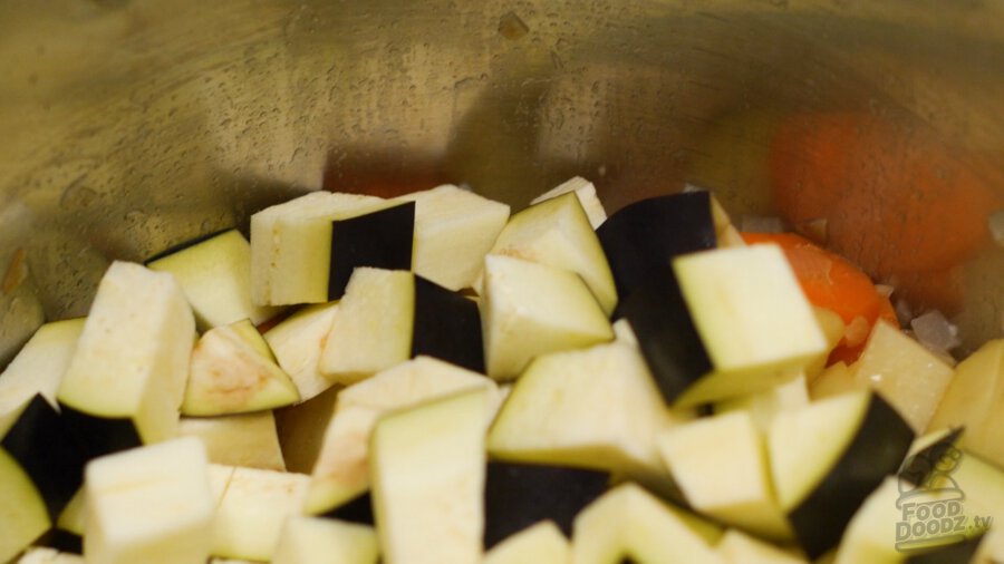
Find the real distance, not the image one, between the tomato chunk at (833, 289) and the diced eggplant cube at (398, 326). Roughly is fine. -> 7 cm
Estimate depth: the eggplant at (366, 412). Roughly is fine. -> 19 cm
How far does the diced eggplant cube at (398, 326) lie from the point of view of this shot? Roughly is fine. -> 20 cm
Work out how far the tomato chunk at (833, 289) is from the camera's viewpoint. Roughly is fine. -> 23 cm
